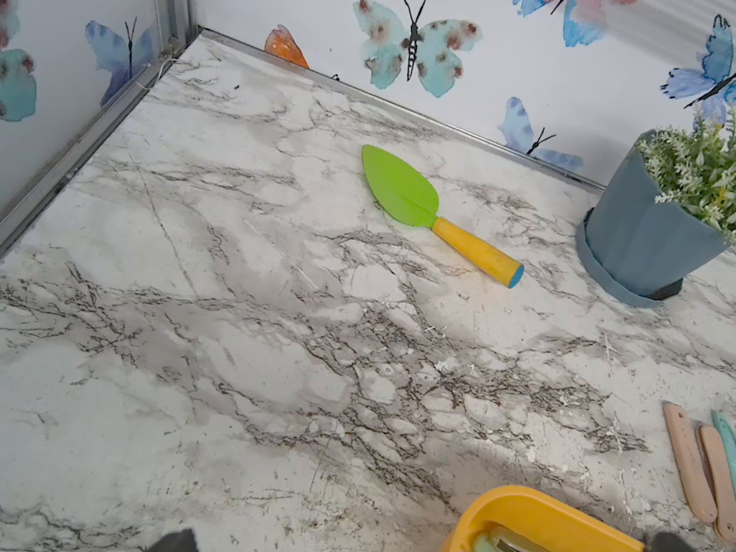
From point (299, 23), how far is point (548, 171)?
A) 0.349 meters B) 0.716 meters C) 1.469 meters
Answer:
A
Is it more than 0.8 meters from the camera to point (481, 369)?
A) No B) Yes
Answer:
A
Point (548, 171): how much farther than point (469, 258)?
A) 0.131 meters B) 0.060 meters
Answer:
A
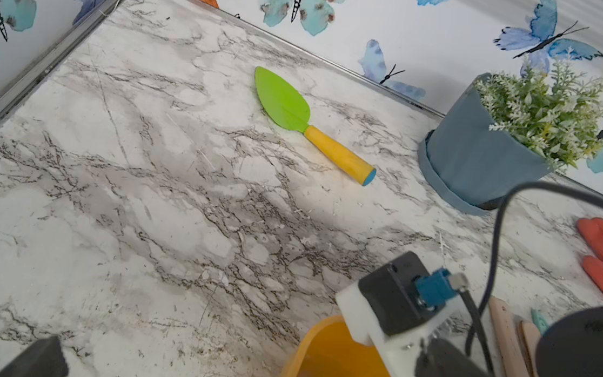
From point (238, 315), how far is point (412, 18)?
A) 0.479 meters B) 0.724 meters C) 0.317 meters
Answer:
A
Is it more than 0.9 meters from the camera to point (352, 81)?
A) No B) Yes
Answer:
A
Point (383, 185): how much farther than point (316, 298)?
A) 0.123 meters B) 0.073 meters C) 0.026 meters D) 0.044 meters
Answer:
A
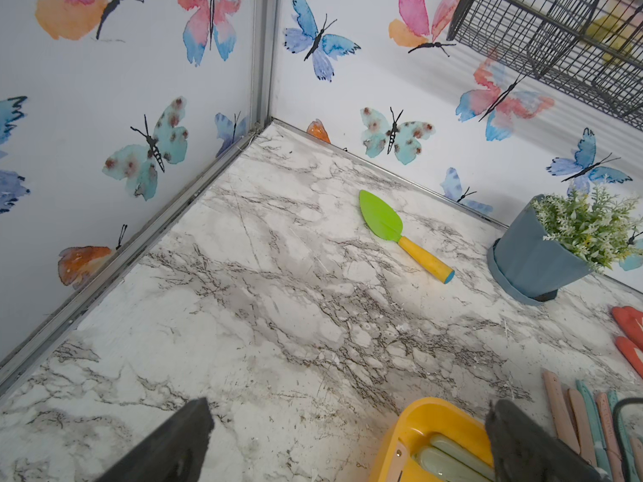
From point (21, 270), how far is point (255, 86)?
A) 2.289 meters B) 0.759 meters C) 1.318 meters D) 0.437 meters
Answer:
D
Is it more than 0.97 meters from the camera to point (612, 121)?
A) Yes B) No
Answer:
B
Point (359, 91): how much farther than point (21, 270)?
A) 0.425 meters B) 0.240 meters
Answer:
B
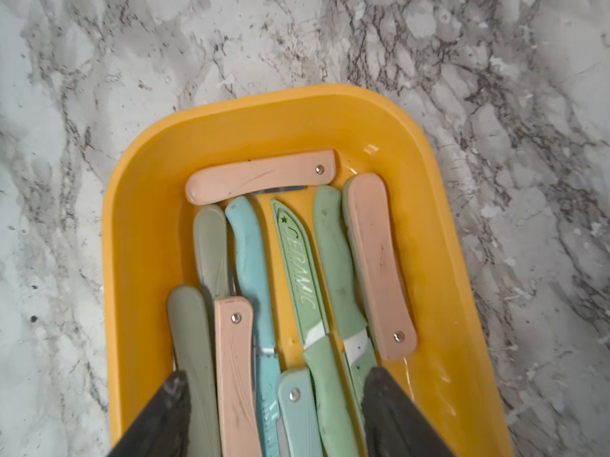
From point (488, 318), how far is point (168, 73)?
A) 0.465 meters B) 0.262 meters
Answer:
B
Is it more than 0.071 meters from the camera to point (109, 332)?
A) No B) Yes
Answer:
B
